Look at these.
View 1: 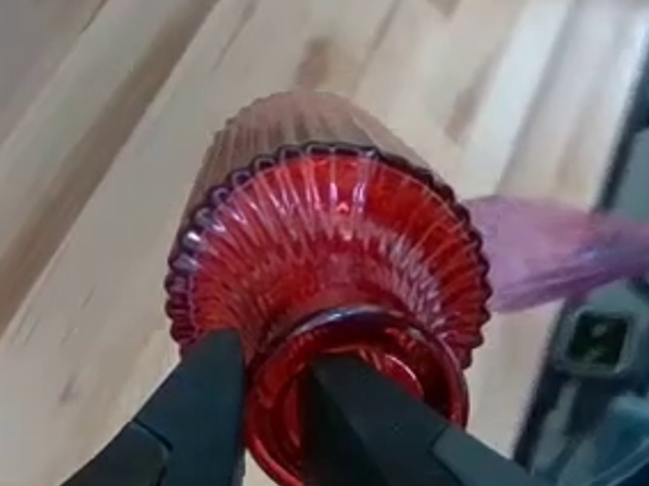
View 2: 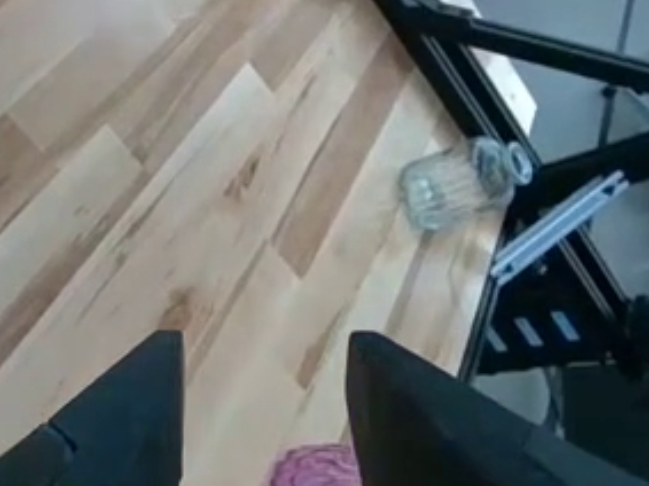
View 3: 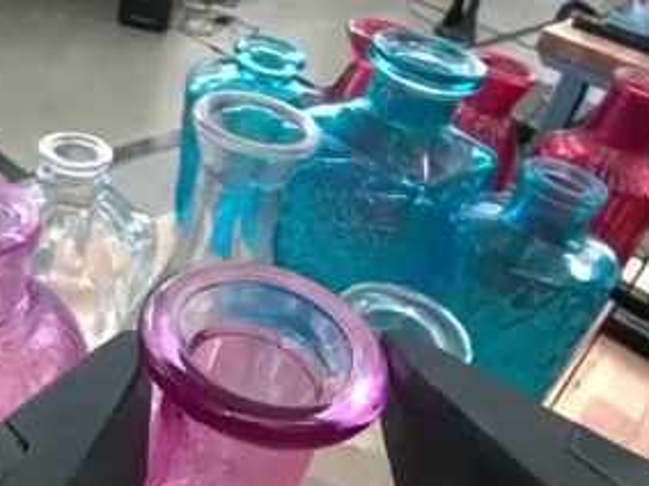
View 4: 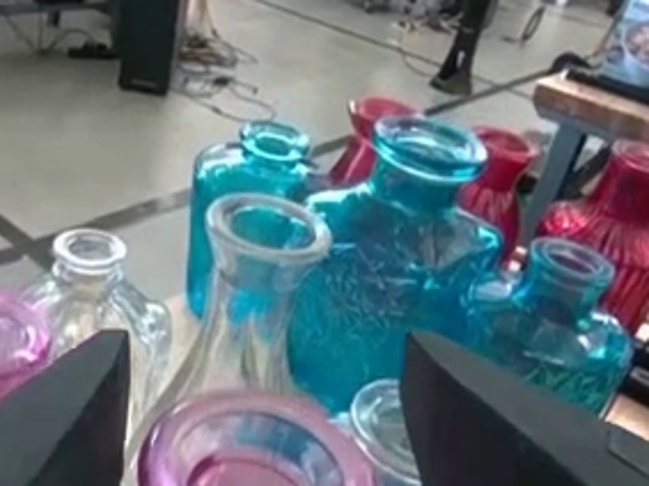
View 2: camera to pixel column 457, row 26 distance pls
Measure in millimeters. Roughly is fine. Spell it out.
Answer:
Seven hundred twelve millimetres
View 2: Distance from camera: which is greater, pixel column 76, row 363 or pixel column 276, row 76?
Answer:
Pixel column 276, row 76
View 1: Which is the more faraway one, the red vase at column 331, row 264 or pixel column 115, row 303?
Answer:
Pixel column 115, row 303
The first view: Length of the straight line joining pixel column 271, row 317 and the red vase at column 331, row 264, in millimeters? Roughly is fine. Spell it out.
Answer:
Thirteen millimetres
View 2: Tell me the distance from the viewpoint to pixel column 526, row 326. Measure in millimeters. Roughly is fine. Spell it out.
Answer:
Nine hundred eighteen millimetres
